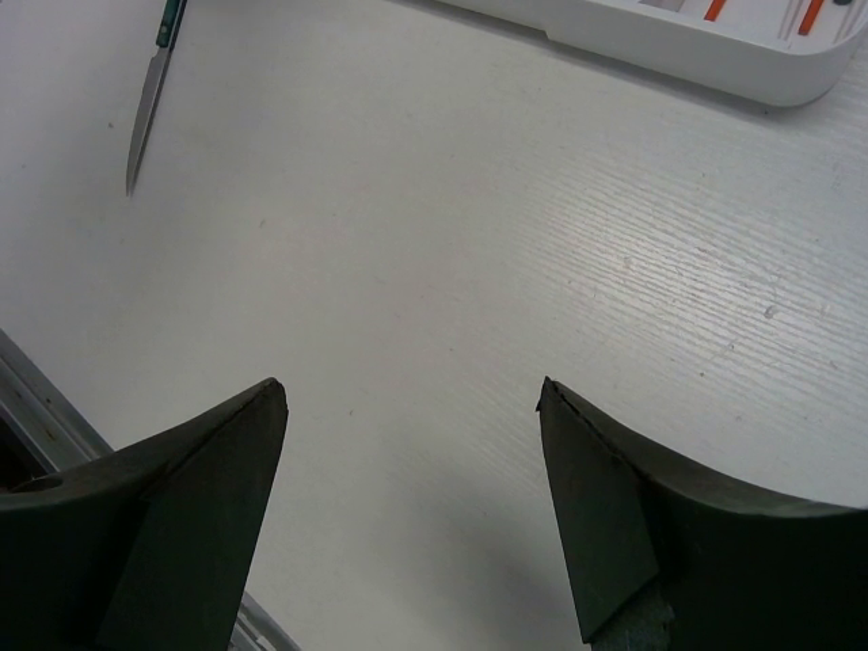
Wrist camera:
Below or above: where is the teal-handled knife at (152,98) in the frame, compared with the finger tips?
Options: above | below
above
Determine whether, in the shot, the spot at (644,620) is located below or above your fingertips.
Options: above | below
below
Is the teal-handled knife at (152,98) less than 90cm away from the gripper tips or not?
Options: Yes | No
Yes
